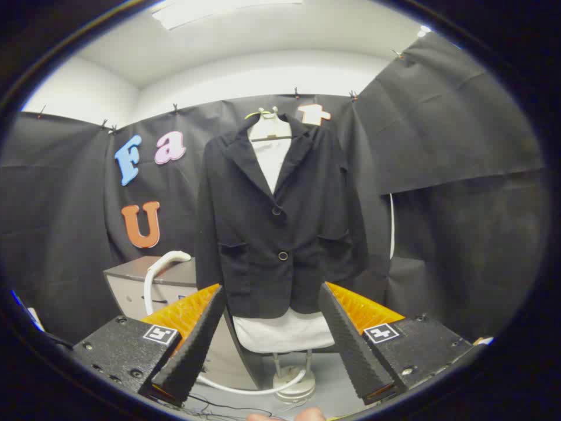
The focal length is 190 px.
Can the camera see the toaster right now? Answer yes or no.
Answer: no
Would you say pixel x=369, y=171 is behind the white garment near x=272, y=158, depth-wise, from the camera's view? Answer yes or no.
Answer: yes
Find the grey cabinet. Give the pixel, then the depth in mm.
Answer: x=140, y=280, 456 millimetres
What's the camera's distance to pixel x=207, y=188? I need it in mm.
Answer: 499
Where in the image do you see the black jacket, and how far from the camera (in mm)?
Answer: x=274, y=234, 464 millimetres
